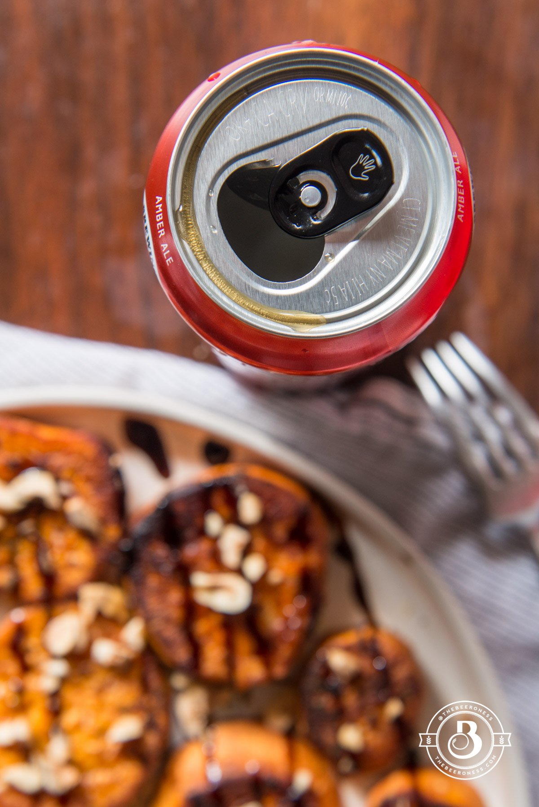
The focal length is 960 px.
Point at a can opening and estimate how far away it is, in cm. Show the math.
Pixel: (262, 228)
Opposite edges: (228, 177), (297, 279)
Apparent span = sqrt((297 - 228)^2 + (279 - 177)^2) = 123 px
True span ≈ 2.4 cm
Depth = focal length * true span / apparent span = 960 * 2.4 / 123 = 18.7 cm
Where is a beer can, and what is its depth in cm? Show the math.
Pixel: (309, 211)
Opposite edges: (265, 380), (347, 51)
Apparent span = sqrt((347 - 265)^2 + (380 - 51)^2) = 339 px
True span ≈ 6.5 cm
Depth = focal length * true span / apparent span = 960 * 6.5 / 339 = 18.4 cm
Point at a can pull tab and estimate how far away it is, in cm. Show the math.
Pixel: (330, 184)
Opposite edges: (274, 218), (386, 148)
Apparent span = sqrt((386 - 274)^2 + (218 - 148)^2) = 132 px
True span ≈ 2.5 cm
Depth = focal length * true span / apparent span = 960 * 2.5 / 132 = 18.2 cm
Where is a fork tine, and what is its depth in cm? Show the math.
Pixel: (453, 419)
Opposite edges: (413, 357), (492, 487)
Apparent span = sqrt((492 - 413)^2 + (487 - 357)^2) = 152 px
True span ≈ 4.2 cm
Depth = focal length * true span / apparent span = 960 * 4.2 / 152 = 26.5 cm
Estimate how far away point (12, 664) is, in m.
0.262
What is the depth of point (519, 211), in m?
0.263
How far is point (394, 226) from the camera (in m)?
0.184
